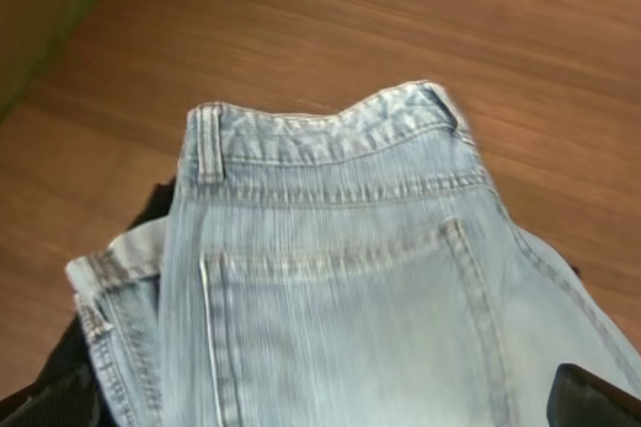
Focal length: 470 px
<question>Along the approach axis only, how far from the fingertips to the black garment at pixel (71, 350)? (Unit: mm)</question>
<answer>151</answer>
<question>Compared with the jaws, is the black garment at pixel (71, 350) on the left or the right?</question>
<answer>left</answer>
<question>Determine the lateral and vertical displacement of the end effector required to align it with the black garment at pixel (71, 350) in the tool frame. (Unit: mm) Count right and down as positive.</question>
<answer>[-155, 125]</answer>
